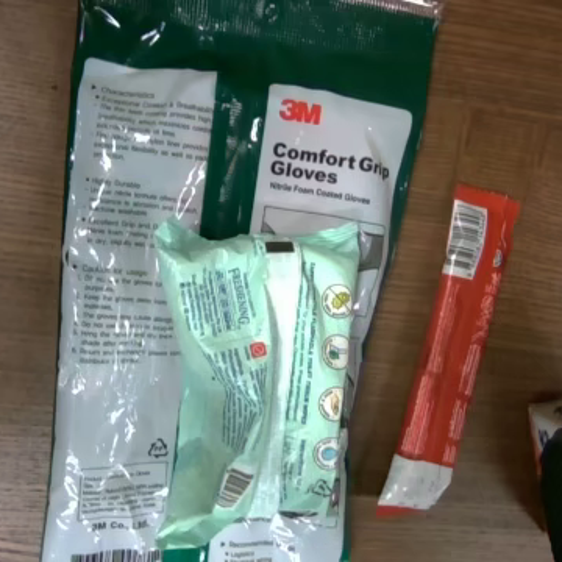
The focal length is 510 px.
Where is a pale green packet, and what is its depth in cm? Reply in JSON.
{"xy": [261, 288], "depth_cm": 18.0}
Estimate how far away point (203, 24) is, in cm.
19.2
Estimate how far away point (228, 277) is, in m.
0.177
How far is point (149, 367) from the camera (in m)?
0.199
